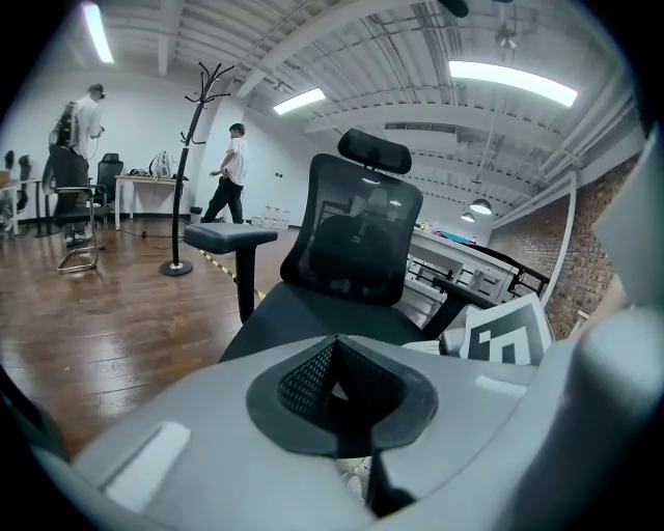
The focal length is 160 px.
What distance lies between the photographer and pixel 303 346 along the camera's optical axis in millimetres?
92

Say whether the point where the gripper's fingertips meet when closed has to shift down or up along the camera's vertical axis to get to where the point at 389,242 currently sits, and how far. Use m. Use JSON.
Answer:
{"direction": "up", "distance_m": 0.129}

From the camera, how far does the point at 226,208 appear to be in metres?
2.871

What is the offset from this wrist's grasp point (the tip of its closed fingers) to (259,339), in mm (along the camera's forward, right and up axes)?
(132, -135, -84)

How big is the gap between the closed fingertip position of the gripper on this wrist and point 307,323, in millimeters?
262

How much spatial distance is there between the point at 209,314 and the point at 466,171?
5063 millimetres

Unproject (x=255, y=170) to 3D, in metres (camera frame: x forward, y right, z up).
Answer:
(3.020, -1.723, 2.030)

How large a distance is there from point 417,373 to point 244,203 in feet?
12.785

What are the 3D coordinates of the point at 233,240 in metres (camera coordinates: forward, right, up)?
(0.177, -0.124, 0.026)

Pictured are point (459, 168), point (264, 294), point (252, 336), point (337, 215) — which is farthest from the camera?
point (459, 168)

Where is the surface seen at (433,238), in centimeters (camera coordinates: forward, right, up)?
(63.3, 45.3, 10.4)

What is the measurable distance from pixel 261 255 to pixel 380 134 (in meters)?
3.815

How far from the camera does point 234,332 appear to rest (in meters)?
0.723

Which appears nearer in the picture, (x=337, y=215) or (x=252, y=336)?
(x=252, y=336)

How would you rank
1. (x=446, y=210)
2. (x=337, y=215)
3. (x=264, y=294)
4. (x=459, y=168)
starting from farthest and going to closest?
(x=446, y=210), (x=459, y=168), (x=264, y=294), (x=337, y=215)

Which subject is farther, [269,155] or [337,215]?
[269,155]

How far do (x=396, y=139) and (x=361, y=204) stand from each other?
3316 mm

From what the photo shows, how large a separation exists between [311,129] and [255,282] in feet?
13.009

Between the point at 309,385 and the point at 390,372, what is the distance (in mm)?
46

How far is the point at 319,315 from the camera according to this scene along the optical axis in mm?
396

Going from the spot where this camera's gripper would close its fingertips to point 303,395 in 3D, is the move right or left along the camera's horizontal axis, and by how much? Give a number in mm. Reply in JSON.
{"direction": "left", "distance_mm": 24}

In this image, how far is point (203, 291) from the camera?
91.0 cm

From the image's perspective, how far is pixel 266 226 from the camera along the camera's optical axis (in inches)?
145.88

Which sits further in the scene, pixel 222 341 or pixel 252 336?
pixel 222 341

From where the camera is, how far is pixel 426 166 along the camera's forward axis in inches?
132.20

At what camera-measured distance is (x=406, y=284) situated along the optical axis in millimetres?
2376

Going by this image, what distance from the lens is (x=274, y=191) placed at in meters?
3.578
